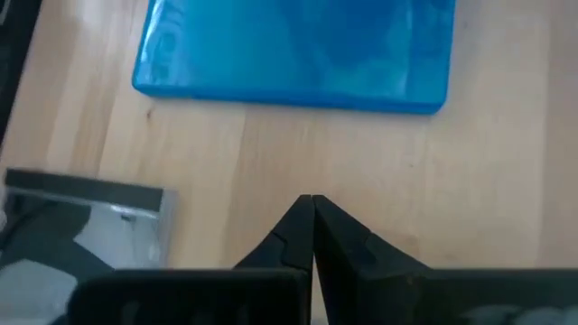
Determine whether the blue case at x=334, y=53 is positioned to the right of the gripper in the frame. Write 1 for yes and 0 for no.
1
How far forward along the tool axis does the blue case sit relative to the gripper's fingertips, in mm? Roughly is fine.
58mm
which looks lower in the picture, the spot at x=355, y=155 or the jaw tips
The jaw tips
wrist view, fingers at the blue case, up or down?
Up
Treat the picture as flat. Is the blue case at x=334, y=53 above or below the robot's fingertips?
Above
